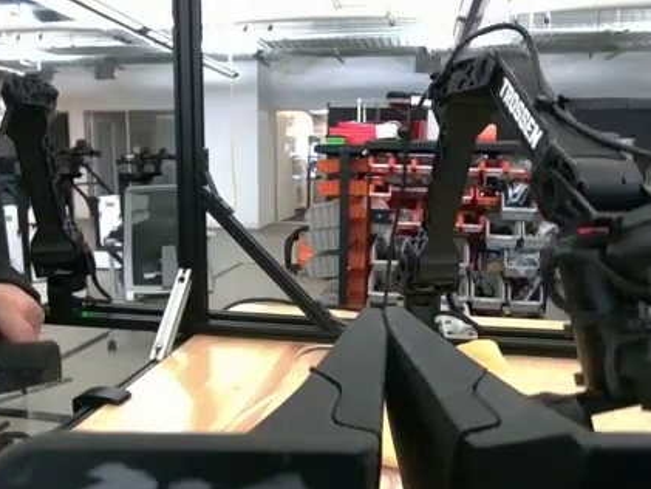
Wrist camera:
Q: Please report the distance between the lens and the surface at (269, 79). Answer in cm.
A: 486.3 cm
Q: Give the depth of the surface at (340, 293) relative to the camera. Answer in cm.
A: 270.3 cm
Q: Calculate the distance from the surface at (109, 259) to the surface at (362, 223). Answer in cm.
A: 175.1 cm
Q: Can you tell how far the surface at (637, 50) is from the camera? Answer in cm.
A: 427.7 cm
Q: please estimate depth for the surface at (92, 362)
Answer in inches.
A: 109.5 in
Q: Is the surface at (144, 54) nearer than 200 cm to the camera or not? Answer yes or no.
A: no
